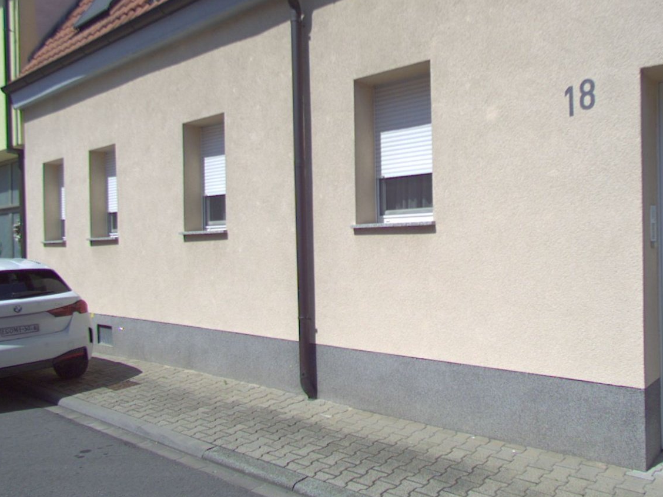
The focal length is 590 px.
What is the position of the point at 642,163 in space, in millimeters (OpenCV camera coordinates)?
(1915, -512, 3487)

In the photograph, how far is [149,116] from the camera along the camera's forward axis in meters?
7.62

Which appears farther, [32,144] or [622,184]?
[32,144]

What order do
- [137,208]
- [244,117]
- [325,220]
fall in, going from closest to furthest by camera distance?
[325,220], [244,117], [137,208]

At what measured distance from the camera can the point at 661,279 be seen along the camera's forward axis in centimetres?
359

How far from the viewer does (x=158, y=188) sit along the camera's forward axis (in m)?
7.41

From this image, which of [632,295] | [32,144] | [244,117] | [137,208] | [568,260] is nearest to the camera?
[632,295]

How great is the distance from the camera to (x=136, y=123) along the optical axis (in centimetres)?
776

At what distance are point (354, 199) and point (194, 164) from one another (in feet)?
9.11

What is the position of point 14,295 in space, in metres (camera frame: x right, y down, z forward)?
(-3.19, 0.46, 6.15)

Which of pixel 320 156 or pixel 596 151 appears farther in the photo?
pixel 320 156

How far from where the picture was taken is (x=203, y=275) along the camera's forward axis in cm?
677

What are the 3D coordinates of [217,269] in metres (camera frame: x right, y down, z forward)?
(-1.25, 0.23, 6.61)

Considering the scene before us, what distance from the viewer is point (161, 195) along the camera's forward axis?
7361 millimetres

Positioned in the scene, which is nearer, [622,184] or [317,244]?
[622,184]

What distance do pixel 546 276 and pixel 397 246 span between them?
130 centimetres

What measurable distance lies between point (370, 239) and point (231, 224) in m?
1.97

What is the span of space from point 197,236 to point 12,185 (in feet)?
23.2

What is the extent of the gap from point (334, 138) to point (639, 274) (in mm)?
2847

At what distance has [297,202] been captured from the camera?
5458 mm

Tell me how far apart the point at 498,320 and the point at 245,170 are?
127 inches

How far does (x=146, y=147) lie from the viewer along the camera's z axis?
7631 mm

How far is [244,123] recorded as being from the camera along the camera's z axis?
6.22 metres
